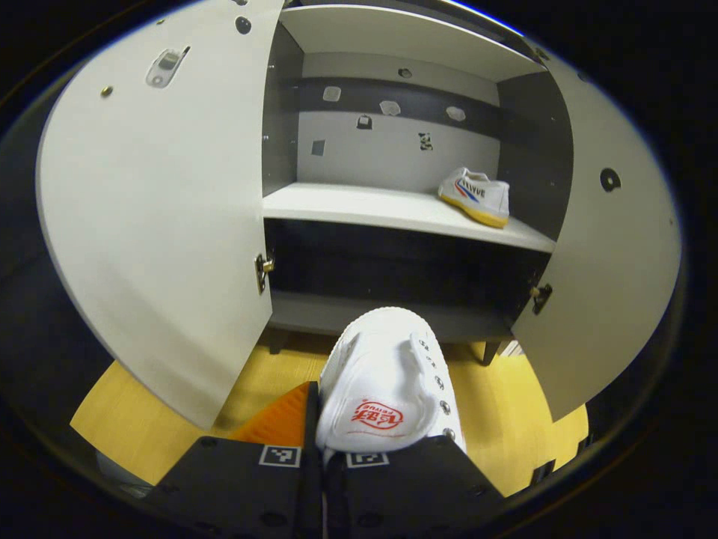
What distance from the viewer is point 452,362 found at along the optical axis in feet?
1.510

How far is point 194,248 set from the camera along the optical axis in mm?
167

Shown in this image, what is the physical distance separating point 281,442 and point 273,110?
0.437 metres

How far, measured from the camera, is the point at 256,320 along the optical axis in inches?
12.43

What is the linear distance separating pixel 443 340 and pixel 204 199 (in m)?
0.398

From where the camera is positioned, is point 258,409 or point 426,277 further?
point 426,277

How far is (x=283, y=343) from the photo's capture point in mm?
453

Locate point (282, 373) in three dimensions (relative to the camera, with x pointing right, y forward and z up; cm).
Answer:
(-13.9, 39.6, -22.4)

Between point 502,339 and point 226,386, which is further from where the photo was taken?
point 502,339

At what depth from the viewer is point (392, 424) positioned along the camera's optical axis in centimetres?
8.4

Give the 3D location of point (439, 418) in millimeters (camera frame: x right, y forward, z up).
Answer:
(39, 84, -75)

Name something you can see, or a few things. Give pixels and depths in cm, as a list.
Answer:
- white shoe [388,382]: 11.0 cm
- open shoe cabinet [406,203]: 36.8 cm

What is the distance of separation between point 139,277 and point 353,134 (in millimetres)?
509

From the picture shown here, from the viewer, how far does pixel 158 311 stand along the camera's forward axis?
0.417ft

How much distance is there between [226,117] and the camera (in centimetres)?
15.7

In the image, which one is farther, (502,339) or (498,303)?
(498,303)

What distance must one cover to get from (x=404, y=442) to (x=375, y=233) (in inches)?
20.18

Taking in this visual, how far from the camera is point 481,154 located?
0.464m
